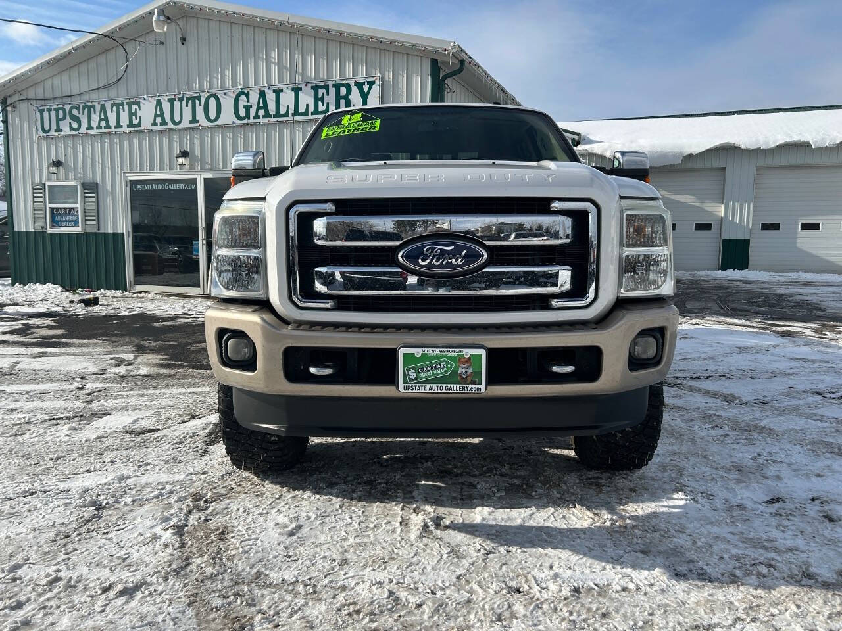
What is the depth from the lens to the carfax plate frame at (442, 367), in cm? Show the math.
Edge pixels: (397, 370), (486, 370)
Real size parallel to the image plane ≈ 34.8 cm
Size in pixels = 486 − 397 = 89 px
Focal length ≈ 600 px
Depth = focal length × real size ÷ size in pixels = 600 × 34.8 ÷ 89 = 234.6 cm
